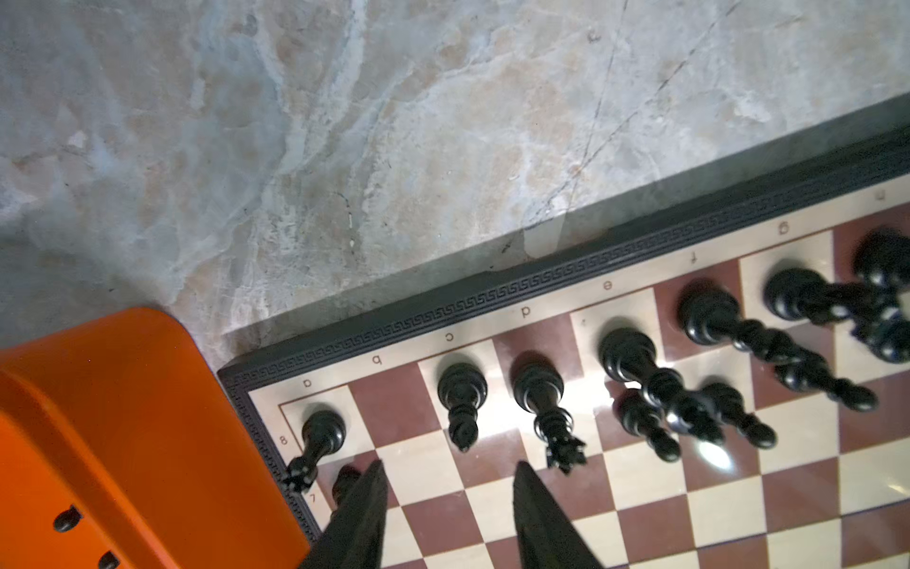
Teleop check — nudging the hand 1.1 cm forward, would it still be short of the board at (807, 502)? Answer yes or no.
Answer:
yes
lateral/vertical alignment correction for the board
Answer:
15.9 cm to the right, 5.2 cm down
